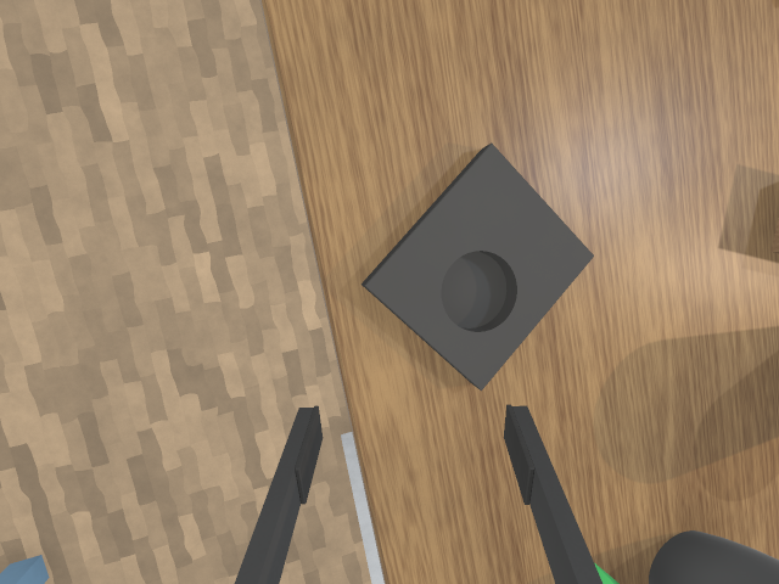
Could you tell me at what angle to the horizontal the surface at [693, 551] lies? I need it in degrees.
73°
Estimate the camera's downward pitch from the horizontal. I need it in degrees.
77°
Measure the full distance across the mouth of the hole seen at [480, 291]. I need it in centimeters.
4.4 centimetres
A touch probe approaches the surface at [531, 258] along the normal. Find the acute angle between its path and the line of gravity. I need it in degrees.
0°
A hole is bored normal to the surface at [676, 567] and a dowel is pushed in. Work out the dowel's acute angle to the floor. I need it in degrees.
17°
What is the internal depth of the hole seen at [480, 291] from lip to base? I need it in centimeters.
1.2 centimetres
